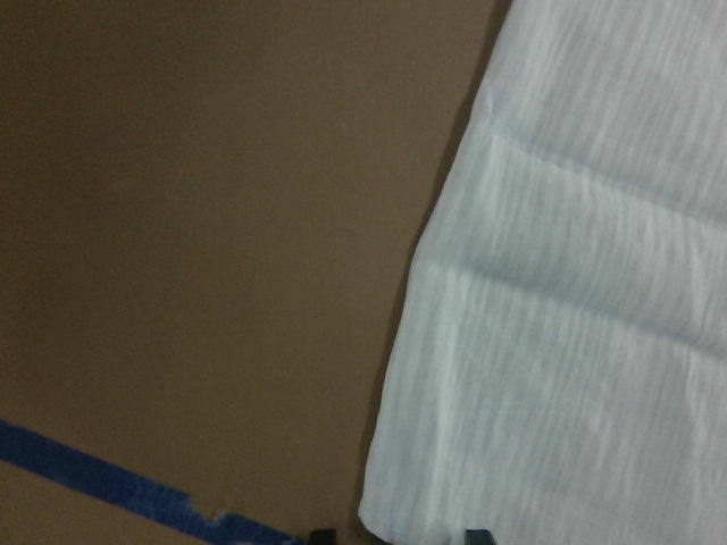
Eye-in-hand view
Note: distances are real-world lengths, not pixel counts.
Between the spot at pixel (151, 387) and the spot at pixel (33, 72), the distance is 4 in.
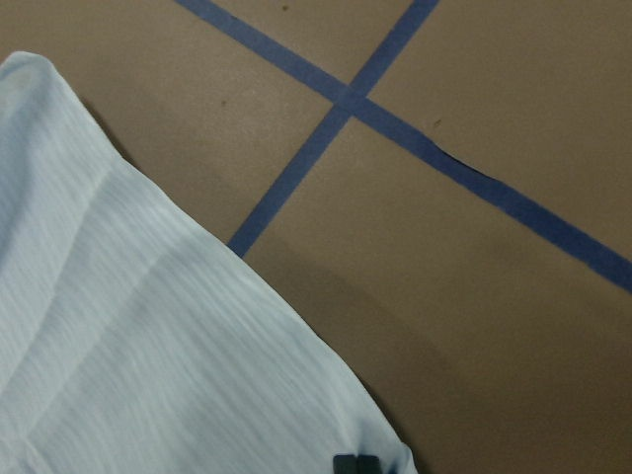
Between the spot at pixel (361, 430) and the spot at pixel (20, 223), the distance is 8 in.
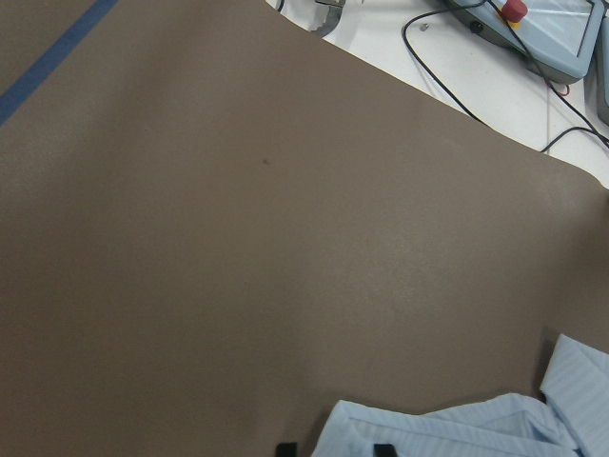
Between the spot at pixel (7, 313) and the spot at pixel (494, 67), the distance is 22 in.
